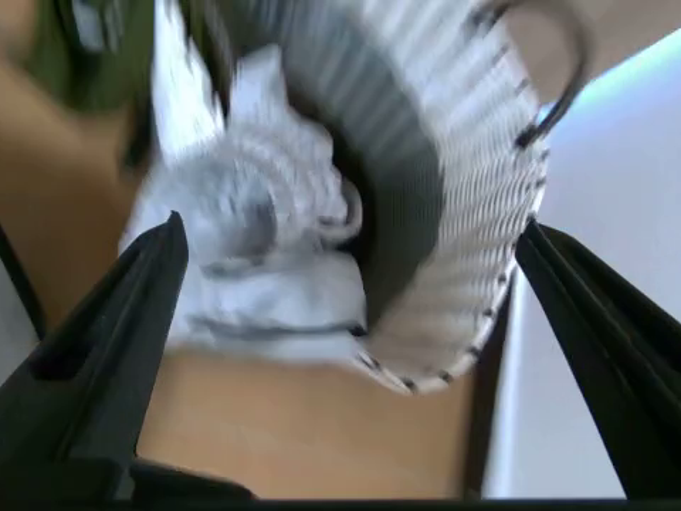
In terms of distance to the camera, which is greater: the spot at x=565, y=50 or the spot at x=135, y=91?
The spot at x=565, y=50
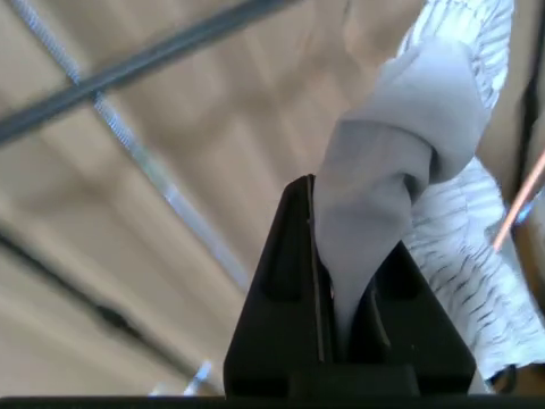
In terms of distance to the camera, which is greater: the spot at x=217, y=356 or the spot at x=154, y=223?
The spot at x=217, y=356
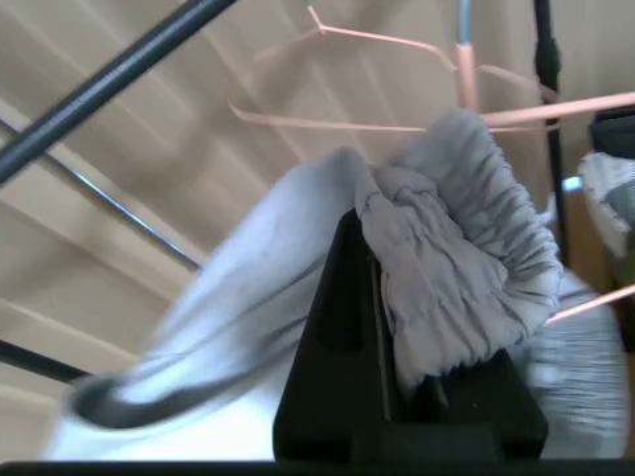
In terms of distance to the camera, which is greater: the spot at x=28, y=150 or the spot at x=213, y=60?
The spot at x=213, y=60
